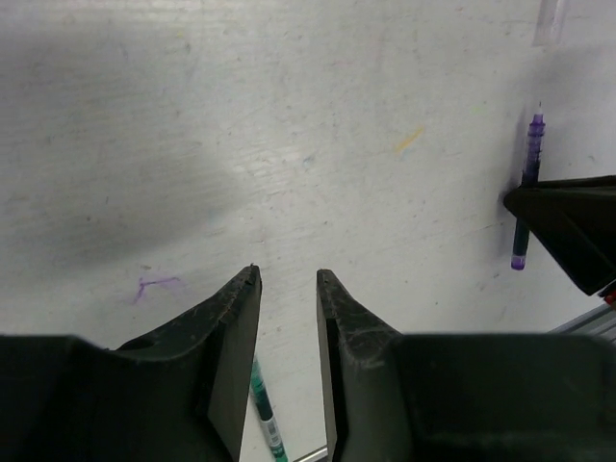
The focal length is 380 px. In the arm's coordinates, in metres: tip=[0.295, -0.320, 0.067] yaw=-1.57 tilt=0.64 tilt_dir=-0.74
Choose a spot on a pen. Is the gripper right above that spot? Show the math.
Pen: at (537, 125)
Where the gripper would land: (243, 227)
Gap right in the image ≈ 0.199 m
Gap up in the image ≈ 0.040 m
Image right, in the arm's axes = (cos(yaw), sin(yaw)) = (cos(-1.57), sin(-1.57)) = (0.001, -1.000)
Image up, in the arm's axes = (-sin(yaw), cos(yaw)) = (1.000, 0.001)
Move = gap right × image right + gap up × image up = 0.199 × (0.001, -1.000) + 0.040 × (1.000, 0.001) = (0.040, -0.199) m
Goal = tip + move = (0.295, -0.320) + (0.040, -0.199) = (0.335, -0.519) m
Length of the move = √(0.040² + (-0.199)²) = 0.203 m
Lined up (within 0.02 m)? 0.203 ≥ 0.02, so no
